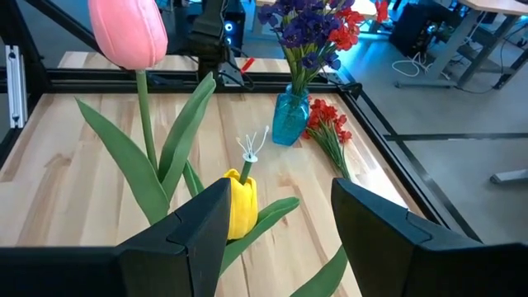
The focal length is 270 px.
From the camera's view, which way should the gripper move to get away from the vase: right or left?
left
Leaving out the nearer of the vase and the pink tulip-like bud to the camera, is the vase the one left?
yes
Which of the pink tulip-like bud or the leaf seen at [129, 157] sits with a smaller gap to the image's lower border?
the leaf
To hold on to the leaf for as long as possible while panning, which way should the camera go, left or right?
left
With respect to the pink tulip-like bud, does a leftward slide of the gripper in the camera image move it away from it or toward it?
toward it
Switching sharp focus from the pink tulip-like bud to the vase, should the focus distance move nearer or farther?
farther
